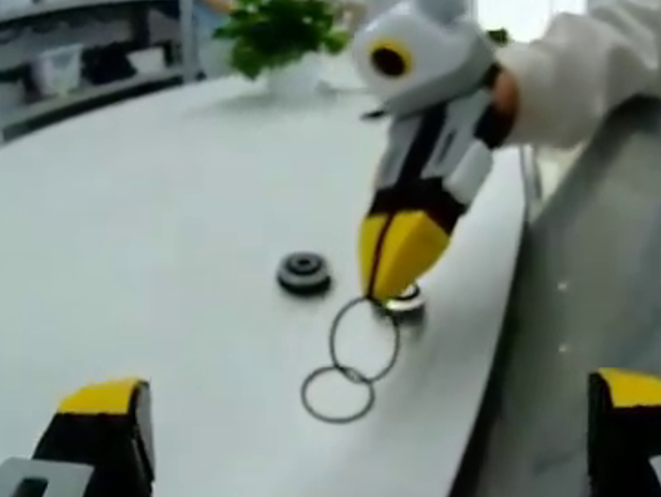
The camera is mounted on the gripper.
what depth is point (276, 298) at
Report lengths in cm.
30.6cm
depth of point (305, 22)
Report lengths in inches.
31.3in
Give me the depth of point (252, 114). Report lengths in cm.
84.5cm
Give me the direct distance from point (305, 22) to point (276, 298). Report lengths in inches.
29.3in
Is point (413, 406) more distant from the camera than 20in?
nope
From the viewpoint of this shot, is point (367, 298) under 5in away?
nope
